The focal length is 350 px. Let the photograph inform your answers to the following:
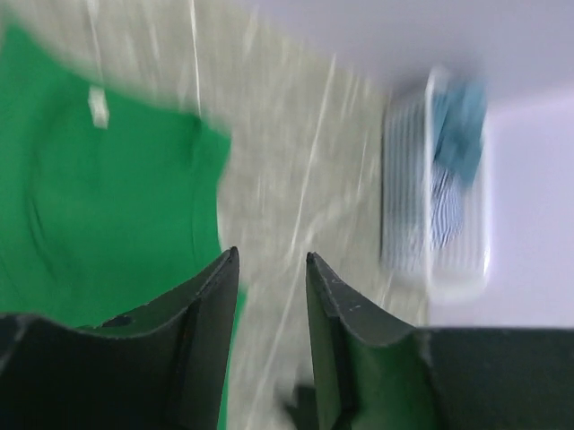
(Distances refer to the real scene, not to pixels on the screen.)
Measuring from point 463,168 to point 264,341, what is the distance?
1.670 ft

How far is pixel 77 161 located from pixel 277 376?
0.330 m

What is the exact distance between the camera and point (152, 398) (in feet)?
0.203

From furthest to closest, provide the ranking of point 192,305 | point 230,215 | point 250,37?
1. point 250,37
2. point 230,215
3. point 192,305

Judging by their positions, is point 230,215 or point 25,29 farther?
point 230,215

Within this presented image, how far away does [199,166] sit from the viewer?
0.366 meters

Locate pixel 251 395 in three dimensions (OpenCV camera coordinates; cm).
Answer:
(-4.0, 20.9, 41.0)

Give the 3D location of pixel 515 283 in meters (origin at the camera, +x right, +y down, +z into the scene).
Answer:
(0.426, 0.123, 0.644)

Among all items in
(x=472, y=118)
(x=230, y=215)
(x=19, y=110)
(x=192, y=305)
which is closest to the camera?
(x=192, y=305)

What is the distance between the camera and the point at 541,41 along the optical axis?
19.54 inches

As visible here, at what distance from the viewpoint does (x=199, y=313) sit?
0.276 ft

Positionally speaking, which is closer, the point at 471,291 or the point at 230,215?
the point at 230,215

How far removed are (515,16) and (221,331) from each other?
54.3 centimetres

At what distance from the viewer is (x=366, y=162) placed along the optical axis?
57.8 cm

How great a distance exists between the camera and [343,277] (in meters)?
0.530

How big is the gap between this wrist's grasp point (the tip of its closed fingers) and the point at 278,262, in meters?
0.297

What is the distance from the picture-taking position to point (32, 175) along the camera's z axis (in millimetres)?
270

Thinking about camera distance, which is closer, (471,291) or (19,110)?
(19,110)

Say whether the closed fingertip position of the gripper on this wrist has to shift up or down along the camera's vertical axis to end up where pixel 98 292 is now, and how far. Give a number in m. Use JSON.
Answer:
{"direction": "down", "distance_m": 0.046}

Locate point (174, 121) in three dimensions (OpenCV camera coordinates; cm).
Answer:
(-11.1, -9.6, 34.9)

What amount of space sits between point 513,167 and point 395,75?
11.47 inches

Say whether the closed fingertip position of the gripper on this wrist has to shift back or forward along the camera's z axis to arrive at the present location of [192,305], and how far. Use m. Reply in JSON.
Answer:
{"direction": "back", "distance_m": 0.063}

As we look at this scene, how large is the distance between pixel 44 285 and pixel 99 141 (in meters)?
0.126

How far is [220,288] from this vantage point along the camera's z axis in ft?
0.352

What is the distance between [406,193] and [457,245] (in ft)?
0.770

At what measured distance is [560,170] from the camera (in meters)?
0.606

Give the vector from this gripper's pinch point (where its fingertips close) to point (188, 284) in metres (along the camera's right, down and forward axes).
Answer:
(-0.023, 0.002, -0.046)
